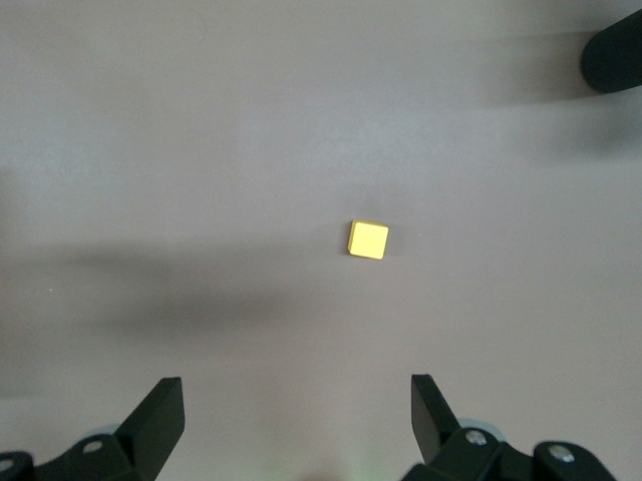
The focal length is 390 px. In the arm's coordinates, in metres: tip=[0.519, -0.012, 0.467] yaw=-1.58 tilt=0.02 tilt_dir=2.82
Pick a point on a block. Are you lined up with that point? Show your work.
Block: pixel (368, 238)
Spot straight below the gripper: (315, 240)
Gap right in the image ~ 0.082 m
Gap up in the image ~ 0.007 m
Image right, in the arm's axes = (cos(yaw), sin(yaw)) = (cos(-1.58), sin(-1.58)) = (-0.009, -1.000)
Image up, in the arm's axes = (-sin(yaw), cos(yaw)) = (1.000, -0.009)
Move = gap right * image right + gap up * image up = 0.082 * (-0.009, -1.000) + 0.007 * (1.000, -0.009) = (0.006, -0.082) m
Target = tip + move = (0.519, -0.012) + (0.006, -0.082) = (0.525, -0.094) m
Distance to move = sqrt(0.006**2 + (-0.082)**2) = 0.082 m
Lined up (within 0.02 m)? 0.082 >= 0.02, so no
